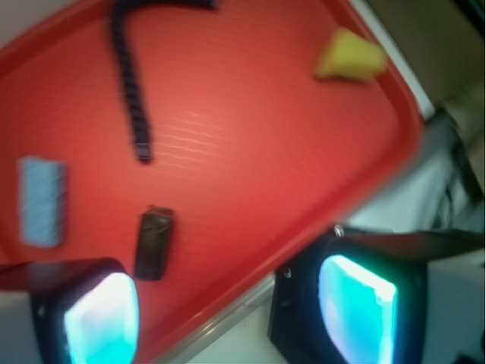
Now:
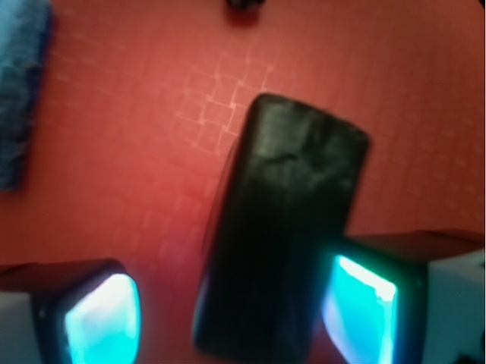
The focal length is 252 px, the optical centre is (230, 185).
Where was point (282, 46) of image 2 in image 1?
[169, 160]
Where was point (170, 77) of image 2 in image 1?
[122, 179]
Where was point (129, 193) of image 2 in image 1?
[110, 230]
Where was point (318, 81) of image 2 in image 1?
[186, 174]
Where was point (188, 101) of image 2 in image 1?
[131, 188]
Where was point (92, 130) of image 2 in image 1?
[90, 205]
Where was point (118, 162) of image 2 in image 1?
[103, 218]
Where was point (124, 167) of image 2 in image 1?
[106, 219]
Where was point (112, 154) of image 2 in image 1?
[100, 214]
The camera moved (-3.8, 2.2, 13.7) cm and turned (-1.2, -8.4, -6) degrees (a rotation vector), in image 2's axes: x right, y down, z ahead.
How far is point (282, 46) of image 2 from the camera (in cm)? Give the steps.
Same point in image 1: (169, 160)
Lens distortion: small
Without the rotation = (169, 160) rotated by (1.2, 8.4, 6) degrees = (210, 151)
Shift in y = 151 - 46 = 105 px
Pixels from centre = 151 - 185 = -34 px
Depth = (focal length · move down - pixels from centre · move ahead) / shift = (252 · 2.2 - (-34) · 13.7) / 105 = (554.4 - (-465.8)) / 105 = 1020.2 / 105 = 9.7 cm
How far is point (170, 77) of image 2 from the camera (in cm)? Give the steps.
Same point in image 1: (122, 179)
Lens distortion: small
Without the rotation = (122, 179) rotated by (1.2, 8.4, 6) degrees = (165, 165)
Shift in y = 165 - 77 = 88 px
Pixels from centre = 165 - 185 = -20 px
Depth = (focal length · move down - pixels from centre · move ahead) / shift = (252 · 2.2 - (-20) · 13.7) / 88 = (554.4 - (-274)) / 88 = 828.4 / 88 = 9.4 cm
